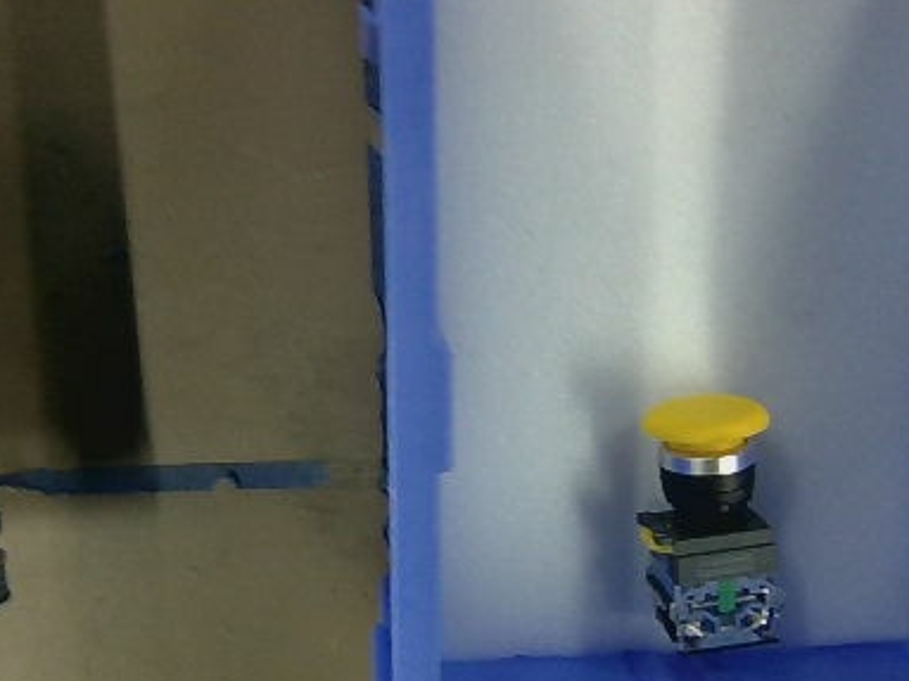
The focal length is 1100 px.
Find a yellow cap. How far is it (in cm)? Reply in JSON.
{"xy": [703, 423], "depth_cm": 34.1}
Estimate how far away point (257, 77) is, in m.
0.366
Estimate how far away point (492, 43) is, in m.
0.339
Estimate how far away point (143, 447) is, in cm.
39.2
